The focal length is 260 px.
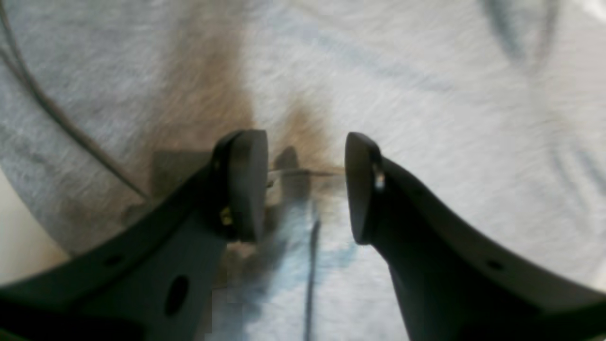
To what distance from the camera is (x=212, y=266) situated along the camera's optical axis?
9.0 centimetres

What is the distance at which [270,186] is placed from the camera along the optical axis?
18.1 cm

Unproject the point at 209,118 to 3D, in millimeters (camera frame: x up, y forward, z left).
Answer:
(36, 175, 63)

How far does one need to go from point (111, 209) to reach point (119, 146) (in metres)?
0.04

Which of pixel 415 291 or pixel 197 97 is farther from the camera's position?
pixel 197 97

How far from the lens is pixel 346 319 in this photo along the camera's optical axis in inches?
7.59

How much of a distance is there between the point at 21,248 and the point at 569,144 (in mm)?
416

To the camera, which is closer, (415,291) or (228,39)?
(415,291)

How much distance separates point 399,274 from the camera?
0.267 ft

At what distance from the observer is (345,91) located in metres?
0.19

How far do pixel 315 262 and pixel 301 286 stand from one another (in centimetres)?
2.0

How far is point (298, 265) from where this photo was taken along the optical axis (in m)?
0.19

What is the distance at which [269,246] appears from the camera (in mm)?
182

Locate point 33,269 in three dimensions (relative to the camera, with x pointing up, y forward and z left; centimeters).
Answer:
(-6.2, 15.9, 16.8)

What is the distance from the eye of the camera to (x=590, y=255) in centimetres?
22.4

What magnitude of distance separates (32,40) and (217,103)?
117mm

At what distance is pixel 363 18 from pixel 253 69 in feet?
0.30

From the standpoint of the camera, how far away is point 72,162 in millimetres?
162

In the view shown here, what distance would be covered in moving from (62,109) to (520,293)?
23.0 centimetres

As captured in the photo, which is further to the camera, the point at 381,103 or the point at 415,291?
the point at 381,103

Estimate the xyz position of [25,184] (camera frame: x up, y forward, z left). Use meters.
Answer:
(-0.009, 0.158, 0.172)
